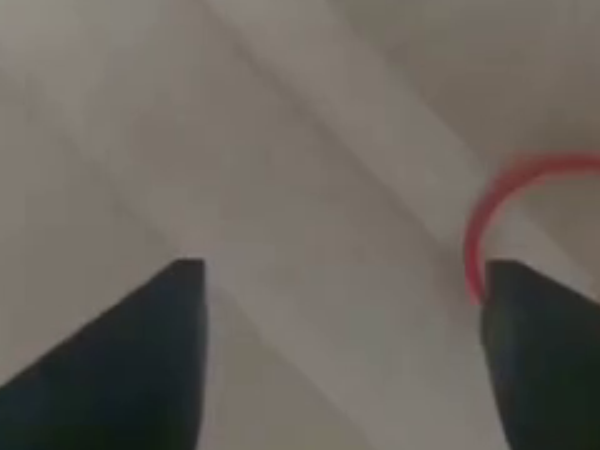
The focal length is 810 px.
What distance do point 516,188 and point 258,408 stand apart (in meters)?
0.056

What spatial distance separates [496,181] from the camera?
0.414ft

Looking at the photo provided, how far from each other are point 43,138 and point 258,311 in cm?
4.5

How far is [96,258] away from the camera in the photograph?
13.5cm

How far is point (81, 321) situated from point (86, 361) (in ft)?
0.230

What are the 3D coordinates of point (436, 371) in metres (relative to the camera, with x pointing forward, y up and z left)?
(0.136, -0.024, -0.022)

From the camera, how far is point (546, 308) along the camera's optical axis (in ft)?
0.284

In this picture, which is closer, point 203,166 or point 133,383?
point 133,383

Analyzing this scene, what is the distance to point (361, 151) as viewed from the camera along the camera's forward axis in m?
0.126

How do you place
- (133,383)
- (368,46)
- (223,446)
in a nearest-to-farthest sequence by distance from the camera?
(133,383)
(368,46)
(223,446)

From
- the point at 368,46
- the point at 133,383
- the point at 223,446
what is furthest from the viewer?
the point at 223,446

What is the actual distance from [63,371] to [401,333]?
2.94 inches

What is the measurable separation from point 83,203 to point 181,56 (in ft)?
0.097

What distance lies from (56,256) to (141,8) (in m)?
0.044

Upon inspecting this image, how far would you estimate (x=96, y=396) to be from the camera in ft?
0.216

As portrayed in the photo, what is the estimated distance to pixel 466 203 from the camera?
0.418 ft

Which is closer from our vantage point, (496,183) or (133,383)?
(133,383)

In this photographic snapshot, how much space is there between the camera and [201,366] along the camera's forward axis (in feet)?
0.320

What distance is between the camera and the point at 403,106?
0.124 m

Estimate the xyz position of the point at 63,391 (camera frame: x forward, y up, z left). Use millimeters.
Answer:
(67, -13, 19)

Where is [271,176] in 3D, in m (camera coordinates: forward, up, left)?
(0.129, 0.008, 0.005)

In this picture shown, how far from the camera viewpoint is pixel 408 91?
0.123m
